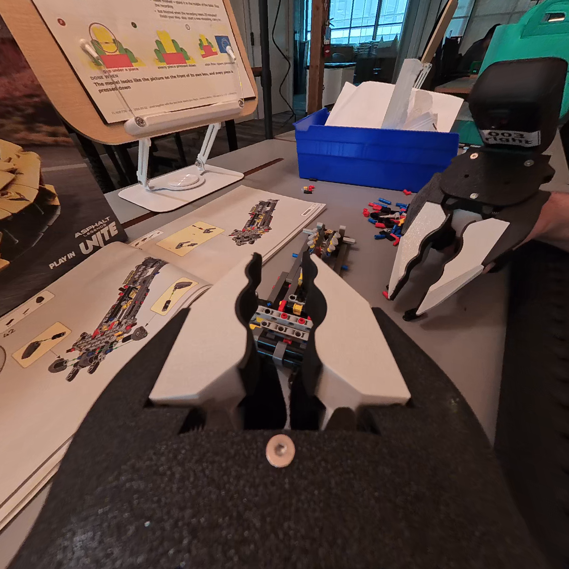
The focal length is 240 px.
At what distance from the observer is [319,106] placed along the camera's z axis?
151.10 inches

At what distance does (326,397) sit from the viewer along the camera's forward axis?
0.235ft

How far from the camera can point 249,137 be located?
3608 mm

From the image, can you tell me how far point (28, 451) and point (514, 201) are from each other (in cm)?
40.5

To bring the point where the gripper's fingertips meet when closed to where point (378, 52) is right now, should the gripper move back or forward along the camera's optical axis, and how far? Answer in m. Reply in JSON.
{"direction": "forward", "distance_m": 4.797}

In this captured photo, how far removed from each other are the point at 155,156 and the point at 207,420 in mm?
2835

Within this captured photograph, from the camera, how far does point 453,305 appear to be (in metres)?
0.25

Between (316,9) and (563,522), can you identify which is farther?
(316,9)

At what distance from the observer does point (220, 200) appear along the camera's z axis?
1.466 ft

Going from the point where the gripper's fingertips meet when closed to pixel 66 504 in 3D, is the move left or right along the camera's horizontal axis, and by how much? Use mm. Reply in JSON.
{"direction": "left", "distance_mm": 41}

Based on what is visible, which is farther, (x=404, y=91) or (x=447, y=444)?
(x=404, y=91)

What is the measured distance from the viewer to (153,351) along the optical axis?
0.250 ft

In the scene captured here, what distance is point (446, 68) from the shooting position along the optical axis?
10.187 feet

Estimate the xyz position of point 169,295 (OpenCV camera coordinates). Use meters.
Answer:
(-0.113, 0.011, 0.234)

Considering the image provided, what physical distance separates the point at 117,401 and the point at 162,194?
0.50m

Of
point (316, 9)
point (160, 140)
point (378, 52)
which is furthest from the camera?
point (378, 52)

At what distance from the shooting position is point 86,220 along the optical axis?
303 millimetres

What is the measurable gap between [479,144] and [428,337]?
0.77 meters

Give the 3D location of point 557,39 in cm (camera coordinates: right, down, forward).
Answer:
(87.8, -78.8, 76.8)

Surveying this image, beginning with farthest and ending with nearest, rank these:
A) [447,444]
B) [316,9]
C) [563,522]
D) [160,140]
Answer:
[316,9] → [160,140] → [563,522] → [447,444]

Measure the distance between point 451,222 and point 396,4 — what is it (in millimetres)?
7334

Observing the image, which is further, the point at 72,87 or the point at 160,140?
the point at 160,140

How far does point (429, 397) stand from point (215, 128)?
0.55 metres

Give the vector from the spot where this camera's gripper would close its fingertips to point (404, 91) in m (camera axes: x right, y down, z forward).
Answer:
(0.179, -0.272, 0.202)

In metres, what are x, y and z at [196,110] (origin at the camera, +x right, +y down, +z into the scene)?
(-0.137, -0.273, 0.373)

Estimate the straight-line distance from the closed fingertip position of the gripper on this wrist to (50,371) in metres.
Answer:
0.22

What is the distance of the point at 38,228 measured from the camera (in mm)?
261
